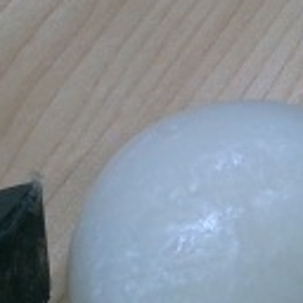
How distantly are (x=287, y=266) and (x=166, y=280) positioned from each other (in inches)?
0.74

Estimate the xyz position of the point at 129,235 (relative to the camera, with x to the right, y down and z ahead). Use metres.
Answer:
(-0.004, 0.014, 0.083)

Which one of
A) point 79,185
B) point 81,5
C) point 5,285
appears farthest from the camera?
point 81,5

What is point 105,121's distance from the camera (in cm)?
13.6

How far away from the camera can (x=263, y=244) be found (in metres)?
0.08

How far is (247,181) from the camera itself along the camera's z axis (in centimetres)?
8.4

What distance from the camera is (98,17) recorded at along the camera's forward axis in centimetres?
15.2

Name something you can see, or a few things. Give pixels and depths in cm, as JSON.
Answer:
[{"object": "smooth white ball", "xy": [254, 289], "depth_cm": 7.6}]

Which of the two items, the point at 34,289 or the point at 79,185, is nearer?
the point at 34,289

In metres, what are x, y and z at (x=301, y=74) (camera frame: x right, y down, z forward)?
(0.041, -0.021, 0.140)

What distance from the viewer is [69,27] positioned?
0.15m

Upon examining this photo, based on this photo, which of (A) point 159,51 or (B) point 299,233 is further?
(A) point 159,51

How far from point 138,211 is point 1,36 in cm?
8.8

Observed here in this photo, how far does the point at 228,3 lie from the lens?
15.2 centimetres

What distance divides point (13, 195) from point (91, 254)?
0.02m

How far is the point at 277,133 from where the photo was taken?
90 mm

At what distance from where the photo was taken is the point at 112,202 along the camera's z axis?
0.09 meters

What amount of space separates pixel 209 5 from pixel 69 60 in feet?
0.14
